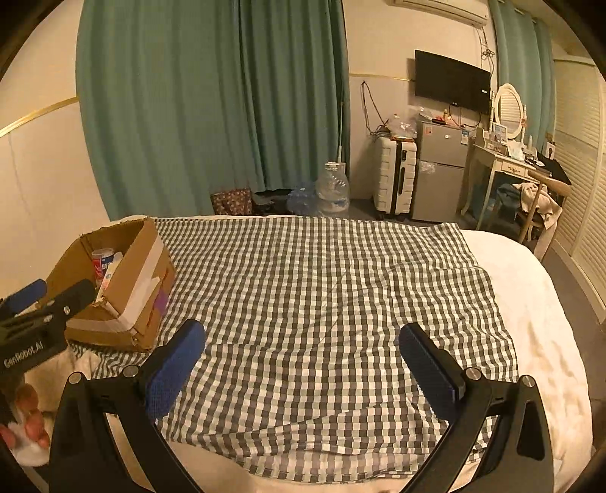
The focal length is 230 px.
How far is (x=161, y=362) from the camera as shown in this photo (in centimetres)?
6.6

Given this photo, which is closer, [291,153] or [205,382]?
[205,382]

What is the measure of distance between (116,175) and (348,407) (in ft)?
3.786

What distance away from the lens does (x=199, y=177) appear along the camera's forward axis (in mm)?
1371

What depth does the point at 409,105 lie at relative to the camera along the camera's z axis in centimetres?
148.4

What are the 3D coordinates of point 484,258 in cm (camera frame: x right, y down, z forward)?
(42.5, 1.0, 42.4)

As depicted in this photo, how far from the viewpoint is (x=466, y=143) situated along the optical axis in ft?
4.095

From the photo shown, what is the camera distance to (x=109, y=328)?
10.18 inches

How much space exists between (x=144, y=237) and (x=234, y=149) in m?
1.688

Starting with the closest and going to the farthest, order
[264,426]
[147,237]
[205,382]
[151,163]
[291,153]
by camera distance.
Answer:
[264,426]
[205,382]
[147,237]
[151,163]
[291,153]

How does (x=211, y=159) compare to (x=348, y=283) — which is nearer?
(x=348, y=283)

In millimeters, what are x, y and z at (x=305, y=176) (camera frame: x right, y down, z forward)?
(26, -739, 2146)

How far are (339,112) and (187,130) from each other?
1.247m

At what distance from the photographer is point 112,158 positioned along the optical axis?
70.0 cm

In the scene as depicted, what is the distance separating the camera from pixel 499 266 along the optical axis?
39.8 cm

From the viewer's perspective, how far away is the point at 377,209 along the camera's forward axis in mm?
1713

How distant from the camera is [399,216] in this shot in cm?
173.2

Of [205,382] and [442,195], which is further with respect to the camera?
[442,195]

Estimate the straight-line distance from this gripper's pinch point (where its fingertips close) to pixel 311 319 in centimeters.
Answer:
24.7

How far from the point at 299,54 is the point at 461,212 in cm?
201.4

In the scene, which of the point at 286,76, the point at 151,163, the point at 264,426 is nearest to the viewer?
the point at 264,426

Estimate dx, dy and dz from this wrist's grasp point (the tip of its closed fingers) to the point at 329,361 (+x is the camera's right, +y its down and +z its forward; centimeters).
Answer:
(3.6, 11.4, 17.4)

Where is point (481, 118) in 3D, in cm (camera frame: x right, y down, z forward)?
(155.1, -117.7, 131.8)

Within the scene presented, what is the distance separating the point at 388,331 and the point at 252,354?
0.682 feet

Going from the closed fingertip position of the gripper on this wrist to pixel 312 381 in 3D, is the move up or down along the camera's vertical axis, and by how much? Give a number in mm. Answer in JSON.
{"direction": "down", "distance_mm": 135}

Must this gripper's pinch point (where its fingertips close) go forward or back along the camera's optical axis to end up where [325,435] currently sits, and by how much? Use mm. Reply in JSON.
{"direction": "forward", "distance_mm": 87}

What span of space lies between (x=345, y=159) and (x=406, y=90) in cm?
85.4
